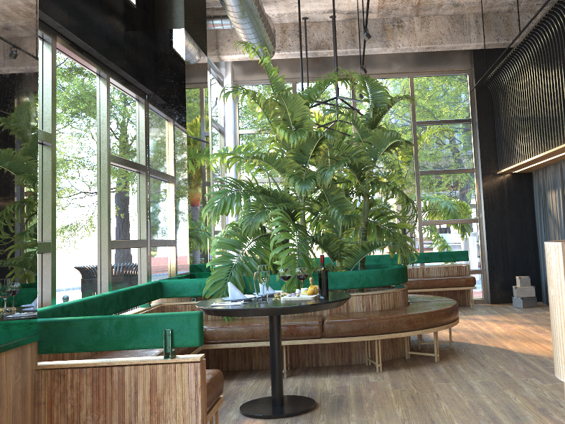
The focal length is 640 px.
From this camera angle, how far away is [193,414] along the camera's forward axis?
3.12m

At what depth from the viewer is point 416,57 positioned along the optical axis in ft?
33.4

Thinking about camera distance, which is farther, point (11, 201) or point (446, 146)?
point (446, 146)

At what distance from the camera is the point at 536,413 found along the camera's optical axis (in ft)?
13.1

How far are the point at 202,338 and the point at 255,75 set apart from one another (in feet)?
25.5

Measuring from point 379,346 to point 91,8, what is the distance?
3.55 m

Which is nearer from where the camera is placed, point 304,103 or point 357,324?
point 357,324

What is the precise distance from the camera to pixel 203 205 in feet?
22.5

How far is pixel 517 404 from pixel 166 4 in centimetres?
478

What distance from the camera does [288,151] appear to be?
21.7ft

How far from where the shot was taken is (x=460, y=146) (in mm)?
10143

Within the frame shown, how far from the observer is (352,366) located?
584 cm

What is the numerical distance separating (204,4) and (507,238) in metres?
5.82

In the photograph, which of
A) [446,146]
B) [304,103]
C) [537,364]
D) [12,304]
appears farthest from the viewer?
[446,146]

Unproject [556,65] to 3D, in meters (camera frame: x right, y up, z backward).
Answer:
(3.08, 1.65, -6.85)

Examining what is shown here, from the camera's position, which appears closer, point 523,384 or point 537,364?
point 523,384

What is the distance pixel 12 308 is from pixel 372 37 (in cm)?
760

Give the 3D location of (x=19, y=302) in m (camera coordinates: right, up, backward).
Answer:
(-1.19, -0.41, -3.08)

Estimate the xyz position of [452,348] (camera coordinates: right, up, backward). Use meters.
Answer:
(1.71, -1.36, -6.37)

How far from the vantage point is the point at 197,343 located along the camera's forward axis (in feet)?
10.4

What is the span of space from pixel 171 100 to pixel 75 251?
208 centimetres

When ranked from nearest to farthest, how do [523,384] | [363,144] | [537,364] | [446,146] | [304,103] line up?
[523,384]
[537,364]
[363,144]
[304,103]
[446,146]

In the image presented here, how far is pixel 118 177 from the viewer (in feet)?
18.5
